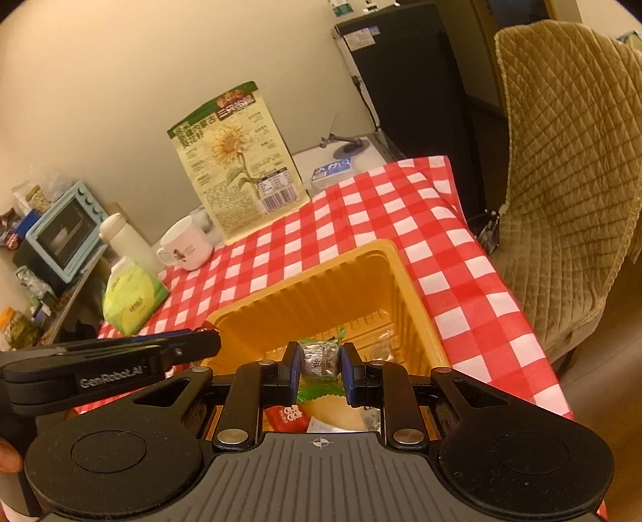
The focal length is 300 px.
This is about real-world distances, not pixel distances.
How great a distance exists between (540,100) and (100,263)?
1.604 m

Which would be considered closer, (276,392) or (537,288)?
(276,392)

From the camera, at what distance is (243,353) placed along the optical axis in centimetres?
32.5

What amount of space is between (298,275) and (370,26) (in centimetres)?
74.9

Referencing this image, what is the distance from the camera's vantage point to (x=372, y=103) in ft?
2.456

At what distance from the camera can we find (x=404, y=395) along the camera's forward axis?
7.5cm

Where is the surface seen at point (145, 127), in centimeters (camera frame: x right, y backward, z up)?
(-73.9, -99.7, 63.2)

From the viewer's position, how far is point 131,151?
1059 millimetres

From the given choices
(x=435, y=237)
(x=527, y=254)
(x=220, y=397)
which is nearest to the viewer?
(x=220, y=397)

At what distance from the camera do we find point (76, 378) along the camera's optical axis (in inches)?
3.55

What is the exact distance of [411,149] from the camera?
0.838m

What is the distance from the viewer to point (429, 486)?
0.136 feet

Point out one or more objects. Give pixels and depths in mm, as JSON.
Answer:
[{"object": "blue toaster oven", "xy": [64, 231], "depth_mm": 982}, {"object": "orange tray", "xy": [321, 285], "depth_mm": 299}]

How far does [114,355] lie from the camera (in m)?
0.111

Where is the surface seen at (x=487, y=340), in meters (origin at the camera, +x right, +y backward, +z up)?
(0.150, -0.237, -0.057)

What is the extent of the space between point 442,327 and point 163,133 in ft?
4.159

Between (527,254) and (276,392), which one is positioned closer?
(276,392)

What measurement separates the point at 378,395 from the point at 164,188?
1.411 m
